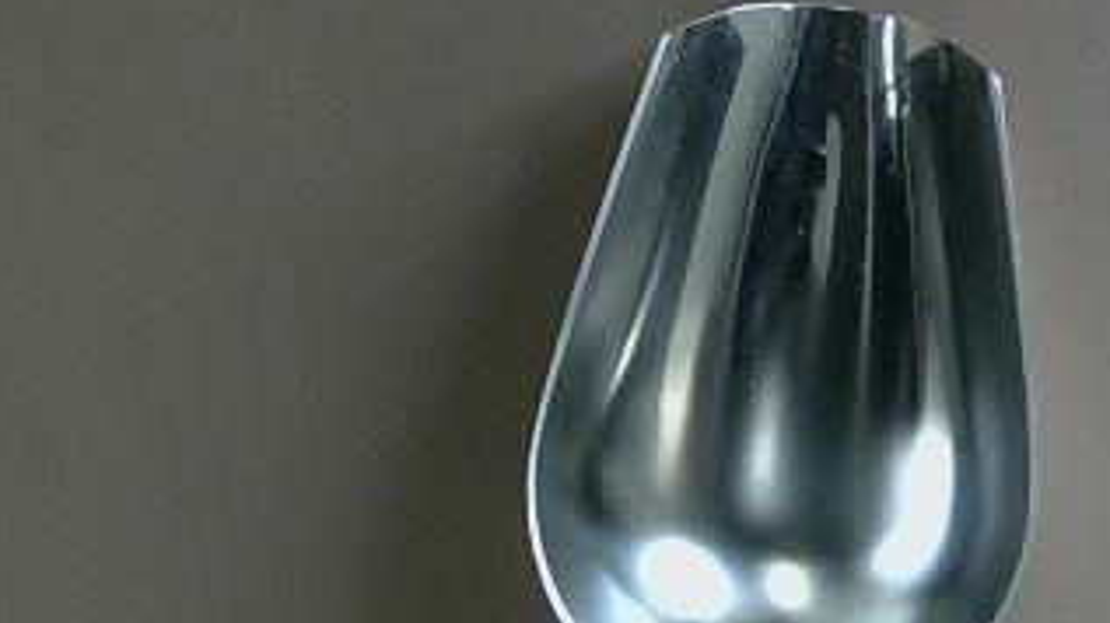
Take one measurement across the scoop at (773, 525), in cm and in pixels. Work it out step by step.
Physical size ≈ 9.8 cm
Endpoints: (530, 525), (1027, 525)
Size in the image = 1027 - 530 = 497 px
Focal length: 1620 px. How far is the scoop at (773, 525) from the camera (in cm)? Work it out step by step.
Distance = focal length × physical size / size in the image = 1620 × 9.8 / 497 = 31.9 cm
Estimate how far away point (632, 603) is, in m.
0.315
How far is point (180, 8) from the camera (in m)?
0.356
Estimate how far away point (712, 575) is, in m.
0.320
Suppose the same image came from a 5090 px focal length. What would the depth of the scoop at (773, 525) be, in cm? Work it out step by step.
Distance = focal length × physical size / size in the image = 5090 × 9.8 / 497 = 100.4 cm
